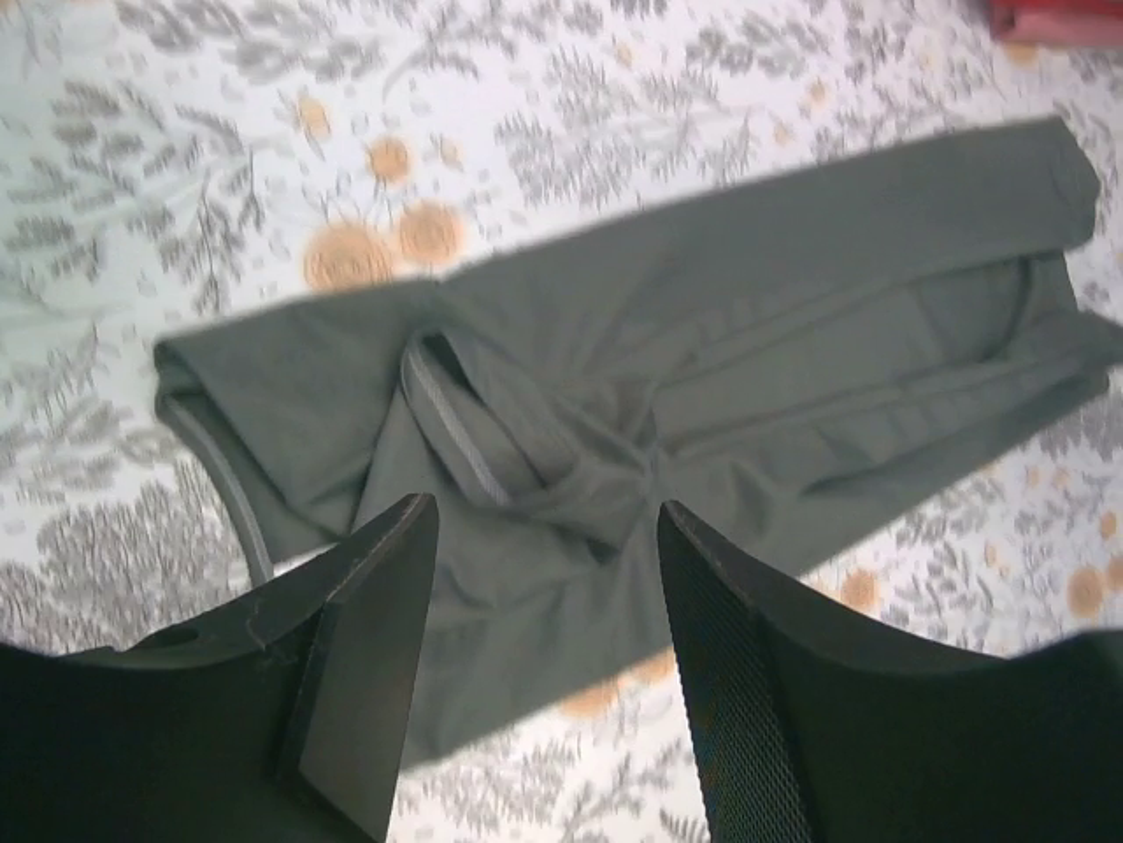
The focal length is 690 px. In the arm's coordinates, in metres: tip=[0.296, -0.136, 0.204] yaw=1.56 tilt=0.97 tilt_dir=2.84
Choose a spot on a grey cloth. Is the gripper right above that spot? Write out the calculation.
Grey cloth: at (793, 352)
Spot straight below the gripper: (398, 479)
Error right in the picture ≈ 0.233 m
Error up in the picture ≈ 0.073 m
Picture right, in the arm's axes = (cos(yaw), sin(yaw)) = (cos(1.56), sin(1.56)) = (0.011, 1.000)
Picture up, in the arm's axes = (-sin(yaw), cos(yaw)) = (-1.000, 0.011)
Move = error right * picture right + error up * picture up = 0.233 * (0.011, 1.000) + 0.073 * (-1.000, 0.011) = (-0.070, 0.234) m
New position = tip + move = (0.296, -0.136) + (-0.070, 0.234) = (0.226, 0.098) m
Length of the move = sqrt((-0.070)^2 + 0.234^2) = 0.244 m
Lined up (within 0.02 m)? 0.244 >= 0.02, so no
